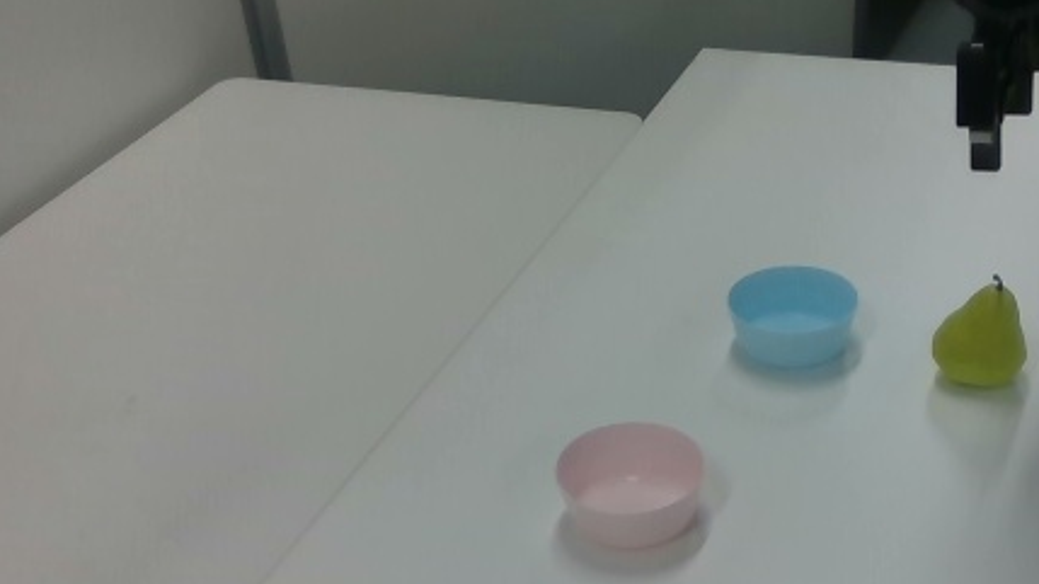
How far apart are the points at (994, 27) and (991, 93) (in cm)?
4.7
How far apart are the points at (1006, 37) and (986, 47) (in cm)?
2.6
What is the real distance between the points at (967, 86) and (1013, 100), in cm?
13.1
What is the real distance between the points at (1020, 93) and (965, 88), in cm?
12.8
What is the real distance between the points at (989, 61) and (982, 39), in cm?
3.2
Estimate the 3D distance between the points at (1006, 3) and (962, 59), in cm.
4.8
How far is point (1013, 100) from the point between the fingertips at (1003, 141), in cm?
4.5
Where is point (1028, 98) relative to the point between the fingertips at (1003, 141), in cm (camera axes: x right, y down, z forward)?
2.3, -3.7, 1.7
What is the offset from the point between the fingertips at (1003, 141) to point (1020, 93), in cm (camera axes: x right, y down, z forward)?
1.7, -4.1, 1.7
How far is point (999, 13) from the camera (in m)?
1.022
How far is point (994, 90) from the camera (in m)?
1.022
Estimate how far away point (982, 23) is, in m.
1.031
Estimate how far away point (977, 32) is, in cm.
103.7
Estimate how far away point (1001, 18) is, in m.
1.023
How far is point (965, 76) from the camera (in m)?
1.025
